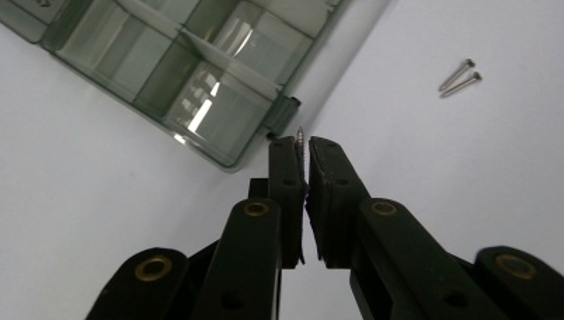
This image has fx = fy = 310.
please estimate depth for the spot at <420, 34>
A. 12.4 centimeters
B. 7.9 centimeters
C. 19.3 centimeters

C. 19.3 centimeters

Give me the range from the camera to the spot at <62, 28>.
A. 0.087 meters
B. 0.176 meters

B. 0.176 meters

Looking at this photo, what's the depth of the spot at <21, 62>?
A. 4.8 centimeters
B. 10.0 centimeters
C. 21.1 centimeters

C. 21.1 centimeters

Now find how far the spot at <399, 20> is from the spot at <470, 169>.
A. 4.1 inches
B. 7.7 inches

A. 4.1 inches

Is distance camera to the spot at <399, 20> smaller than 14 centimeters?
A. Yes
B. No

B. No

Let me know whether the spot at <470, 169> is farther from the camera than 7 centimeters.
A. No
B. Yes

B. Yes

